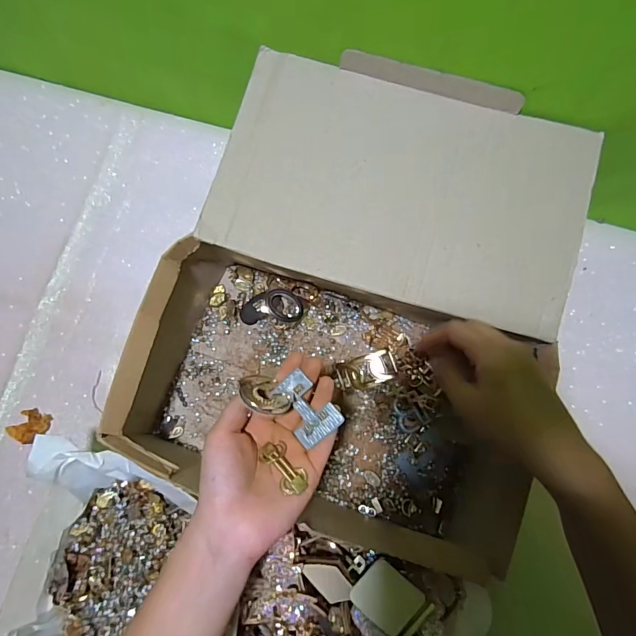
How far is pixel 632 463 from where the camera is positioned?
0.418m

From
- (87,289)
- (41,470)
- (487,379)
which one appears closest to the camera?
(487,379)

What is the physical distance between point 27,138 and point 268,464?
0.482 m

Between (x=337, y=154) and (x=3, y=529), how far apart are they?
0.482 metres

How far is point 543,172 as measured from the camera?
0.353 m

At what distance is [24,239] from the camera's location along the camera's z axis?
0.458m

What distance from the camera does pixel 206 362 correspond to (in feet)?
1.418

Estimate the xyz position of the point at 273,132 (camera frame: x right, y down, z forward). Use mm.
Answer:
(-40, -167, 366)

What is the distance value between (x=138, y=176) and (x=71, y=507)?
1.174 ft

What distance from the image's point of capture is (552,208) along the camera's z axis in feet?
1.140

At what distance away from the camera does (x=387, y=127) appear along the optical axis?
360 millimetres

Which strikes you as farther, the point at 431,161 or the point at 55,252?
the point at 55,252

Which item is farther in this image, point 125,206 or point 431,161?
point 125,206

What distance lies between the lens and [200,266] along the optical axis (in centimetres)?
40.5

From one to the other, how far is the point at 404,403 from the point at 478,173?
0.754 ft

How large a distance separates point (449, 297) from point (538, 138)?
163mm

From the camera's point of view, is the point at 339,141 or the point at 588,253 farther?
the point at 588,253

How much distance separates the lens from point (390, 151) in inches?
14.12

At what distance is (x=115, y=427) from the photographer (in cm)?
32.2

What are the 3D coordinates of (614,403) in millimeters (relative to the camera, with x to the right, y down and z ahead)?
(317, 92, 433)

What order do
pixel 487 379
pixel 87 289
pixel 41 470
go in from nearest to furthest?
pixel 487 379, pixel 41 470, pixel 87 289

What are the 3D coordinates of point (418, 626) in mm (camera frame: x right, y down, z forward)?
(81, 249, 326)

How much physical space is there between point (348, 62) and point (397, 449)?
1.207 ft
